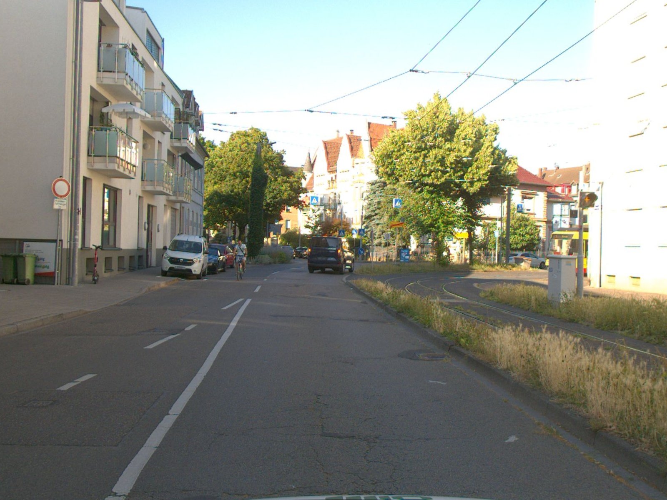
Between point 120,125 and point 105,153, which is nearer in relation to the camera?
point 105,153

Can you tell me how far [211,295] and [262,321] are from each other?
7193mm

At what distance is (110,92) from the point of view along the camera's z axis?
25360 millimetres

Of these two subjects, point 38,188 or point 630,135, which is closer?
point 38,188

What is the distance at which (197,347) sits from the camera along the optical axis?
10271 mm

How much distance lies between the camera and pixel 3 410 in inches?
253

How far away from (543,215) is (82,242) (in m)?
61.4

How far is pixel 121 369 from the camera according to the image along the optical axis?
840 centimetres

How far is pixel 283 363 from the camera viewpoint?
916 cm

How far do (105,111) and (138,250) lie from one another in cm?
852

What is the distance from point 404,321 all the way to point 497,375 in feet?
21.2

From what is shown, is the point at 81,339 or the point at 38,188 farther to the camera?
the point at 38,188

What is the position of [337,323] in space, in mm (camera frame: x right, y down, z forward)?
(82, 1448, 13984)

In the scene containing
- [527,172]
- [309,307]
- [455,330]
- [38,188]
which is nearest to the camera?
[455,330]

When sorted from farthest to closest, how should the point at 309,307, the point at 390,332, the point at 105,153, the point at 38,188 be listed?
the point at 105,153, the point at 38,188, the point at 309,307, the point at 390,332

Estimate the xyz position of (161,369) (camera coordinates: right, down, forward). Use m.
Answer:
(-2.15, 1.44, 8.49)

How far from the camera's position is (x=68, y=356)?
376 inches

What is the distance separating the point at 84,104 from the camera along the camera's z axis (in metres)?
22.9

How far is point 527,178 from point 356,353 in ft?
224

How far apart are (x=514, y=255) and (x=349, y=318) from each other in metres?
47.9

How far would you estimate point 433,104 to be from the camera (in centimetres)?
4749

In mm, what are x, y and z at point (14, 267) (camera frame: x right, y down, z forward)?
(-9826, 504, 20888)

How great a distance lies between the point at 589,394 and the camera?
20.0ft
